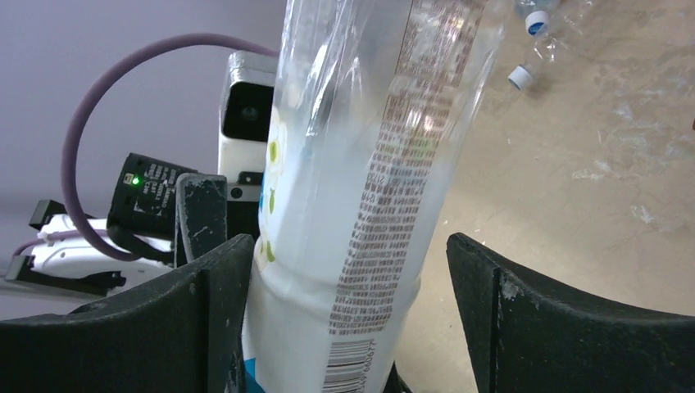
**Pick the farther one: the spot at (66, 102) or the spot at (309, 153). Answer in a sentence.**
My answer is the spot at (66, 102).

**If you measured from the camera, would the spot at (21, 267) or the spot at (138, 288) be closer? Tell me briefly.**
The spot at (138, 288), it seems.

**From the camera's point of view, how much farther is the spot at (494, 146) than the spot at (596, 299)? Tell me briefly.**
Estimated 0.452 m.

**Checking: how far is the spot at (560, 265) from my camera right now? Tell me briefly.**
0.423 m from the camera.

